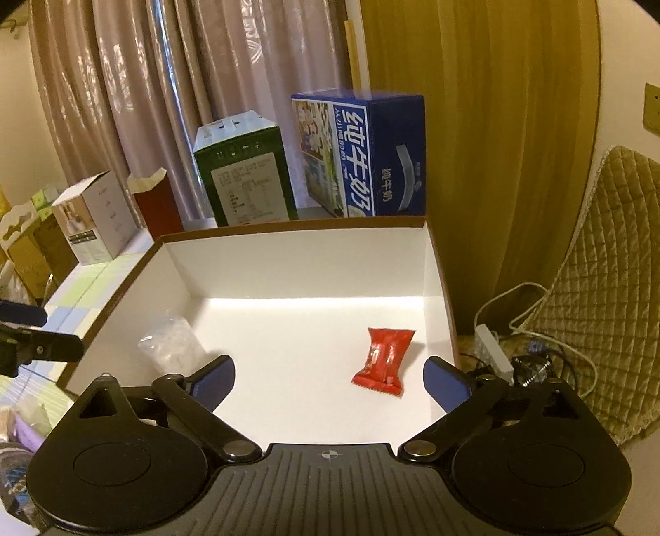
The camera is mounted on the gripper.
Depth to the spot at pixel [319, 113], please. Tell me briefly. The spot at pixel [319, 113] sits about 17.0 inches away.
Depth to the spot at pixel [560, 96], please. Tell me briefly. The spot at pixel [560, 96] sits about 15.3 inches away.
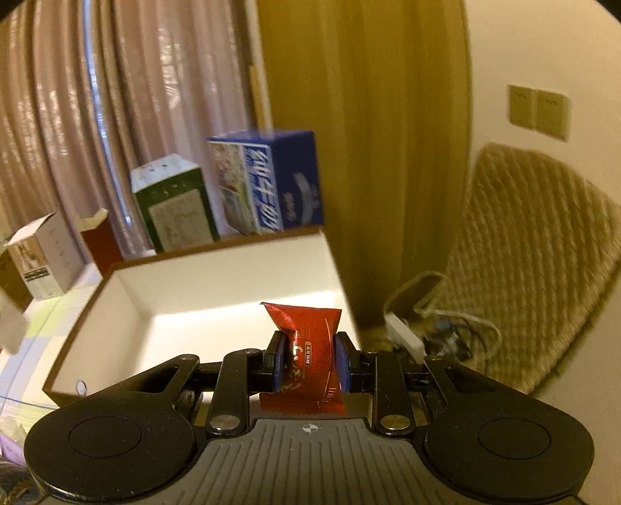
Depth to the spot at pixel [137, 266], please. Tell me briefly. The spot at pixel [137, 266] sits about 15.5 inches away.
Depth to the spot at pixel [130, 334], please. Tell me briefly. The spot at pixel [130, 334] sits about 16.1 inches away.
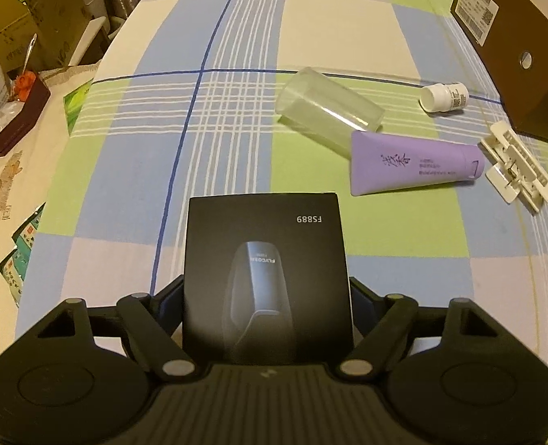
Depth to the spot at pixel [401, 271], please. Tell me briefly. The spot at pixel [401, 271] sits about 7.4 inches away.
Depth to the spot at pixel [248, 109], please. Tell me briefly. The spot at pixel [248, 109] sits about 9.4 inches away.
